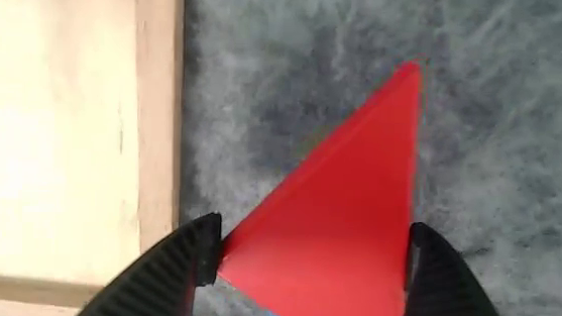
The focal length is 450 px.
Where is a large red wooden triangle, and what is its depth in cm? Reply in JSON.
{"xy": [317, 255], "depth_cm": 11.4}
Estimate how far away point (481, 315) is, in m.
0.09
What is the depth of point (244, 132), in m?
0.13
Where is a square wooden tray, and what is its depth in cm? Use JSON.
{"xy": [61, 18], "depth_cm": 11.6}
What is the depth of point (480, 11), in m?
0.12
